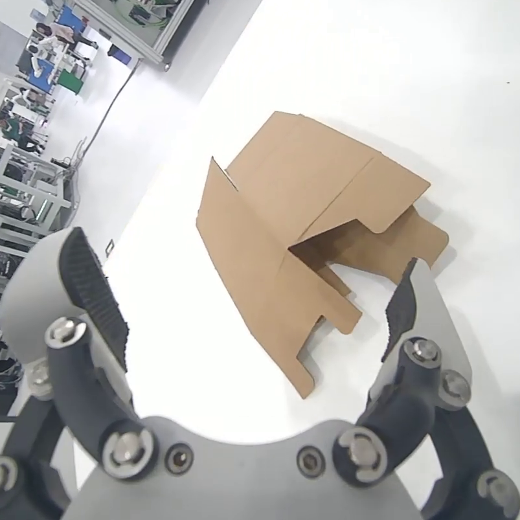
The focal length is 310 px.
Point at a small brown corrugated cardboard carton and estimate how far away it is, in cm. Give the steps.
Pixel: (307, 198)
Opposite edges: (235, 303), (378, 152)
Apparent size = sqrt((378 - 235)^2 + (303 - 152)^2) = 208 px
Physical size ≈ 14.8 cm
Distance = focal length * physical size / apparent size = 310 * 14.8 / 208 = 22.1 cm
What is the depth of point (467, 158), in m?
0.180
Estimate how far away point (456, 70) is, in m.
0.202
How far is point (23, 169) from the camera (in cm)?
435.1
